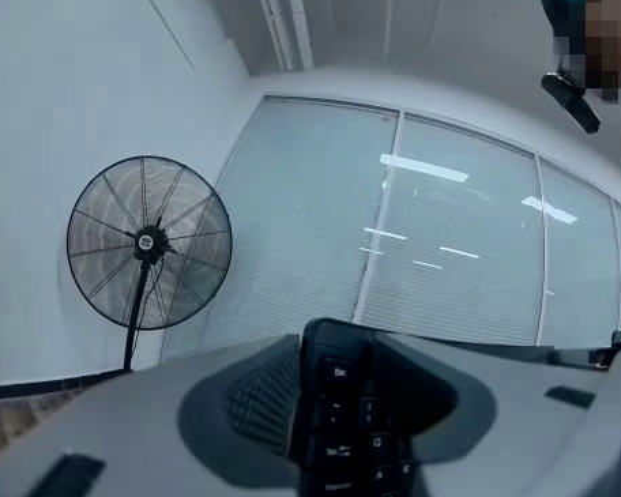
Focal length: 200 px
### Of pixel (225, 204) and pixel (447, 172), which is a longer way from the camera? Answer in JSON.
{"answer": "pixel (225, 204)"}

### Of pixel (346, 270) and pixel (228, 86), which is a longer way from the camera? Answer in JSON.
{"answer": "pixel (228, 86)"}

### Of pixel (289, 200) and pixel (343, 63), which is a longer way from the camera? Answer in JSON.
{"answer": "pixel (343, 63)"}

### Where along the depth axis is pixel (323, 181), counting from the camera (feet)? Answer in JSON.
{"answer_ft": 4.0}

### What is the Euclidean distance between pixel (289, 200) and pixel (228, 86) (feet)? Answer in JSON.
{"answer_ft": 3.8}

### I'd like to know the distance between pixel (447, 172) and pixel (225, 204). Use feet. Answer in JSON.
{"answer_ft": 4.7}

